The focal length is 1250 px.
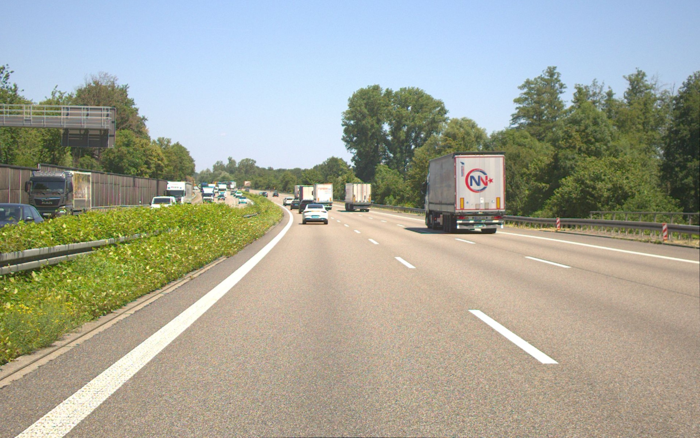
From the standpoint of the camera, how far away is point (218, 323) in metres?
15.8

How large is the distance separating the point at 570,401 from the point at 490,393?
2.27 feet

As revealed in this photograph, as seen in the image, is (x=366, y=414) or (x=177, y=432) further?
(x=366, y=414)

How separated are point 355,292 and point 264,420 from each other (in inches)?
503

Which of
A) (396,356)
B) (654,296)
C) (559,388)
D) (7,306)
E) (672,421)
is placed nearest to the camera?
(672,421)

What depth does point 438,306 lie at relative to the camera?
18518 mm

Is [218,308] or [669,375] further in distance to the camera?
[218,308]

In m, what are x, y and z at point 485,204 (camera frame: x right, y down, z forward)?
(6.77, -0.49, 61.24)

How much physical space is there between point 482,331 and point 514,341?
1057mm

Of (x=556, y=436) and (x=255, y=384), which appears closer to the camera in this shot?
(x=556, y=436)

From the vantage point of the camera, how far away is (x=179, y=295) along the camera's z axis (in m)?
20.5

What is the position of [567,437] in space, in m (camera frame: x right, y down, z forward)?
(1.43, 1.43, 8.11)

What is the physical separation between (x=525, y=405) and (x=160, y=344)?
208 inches

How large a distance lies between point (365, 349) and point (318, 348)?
49 cm

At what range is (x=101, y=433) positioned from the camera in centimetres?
815

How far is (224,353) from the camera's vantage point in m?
12.8

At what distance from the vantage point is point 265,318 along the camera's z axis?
16.5 metres

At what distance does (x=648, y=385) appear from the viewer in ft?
34.4

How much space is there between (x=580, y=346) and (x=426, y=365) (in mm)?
2308

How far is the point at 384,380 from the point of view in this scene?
10.9 meters

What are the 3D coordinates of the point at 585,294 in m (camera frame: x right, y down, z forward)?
(3.94, 1.31, 20.70)

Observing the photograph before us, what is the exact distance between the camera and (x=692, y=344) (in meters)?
13.5

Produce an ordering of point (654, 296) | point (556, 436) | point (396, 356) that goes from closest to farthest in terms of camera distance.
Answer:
point (556, 436)
point (396, 356)
point (654, 296)
